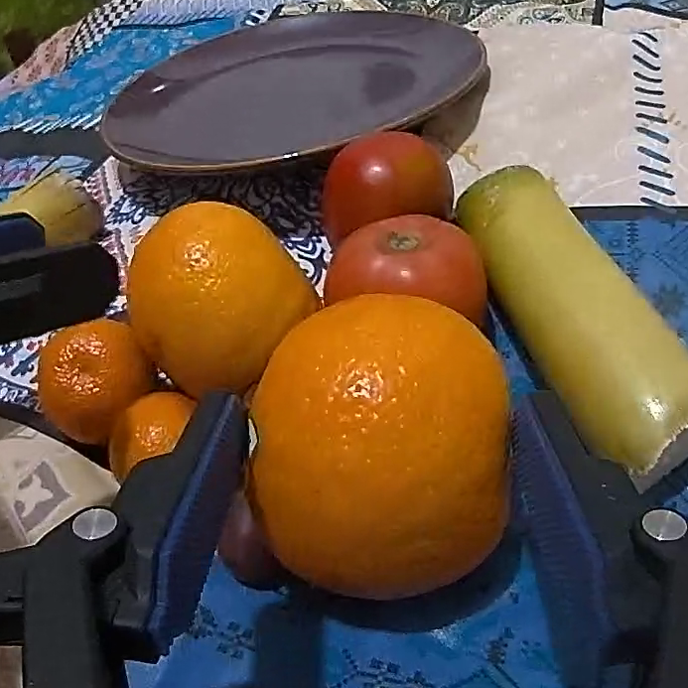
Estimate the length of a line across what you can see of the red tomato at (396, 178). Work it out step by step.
Actual size ≈ 4.3 cm
Edges: (322, 197), (446, 166)
Apparent size = √((446 − 322)² + (197 − 166)²) = 128 px
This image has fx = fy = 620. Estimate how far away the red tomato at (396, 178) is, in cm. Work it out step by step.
Distance from the camera = focal length × actual size / apparent size = 620 × 4.3 / 128 = 20.8 cm
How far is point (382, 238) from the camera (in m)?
0.172
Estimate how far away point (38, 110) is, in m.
0.371
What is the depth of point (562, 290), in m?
0.162
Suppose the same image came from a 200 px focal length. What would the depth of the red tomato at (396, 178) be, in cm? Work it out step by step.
Distance from the camera = focal length × actual size / apparent size = 200 × 4.3 / 128 = 6.7 cm
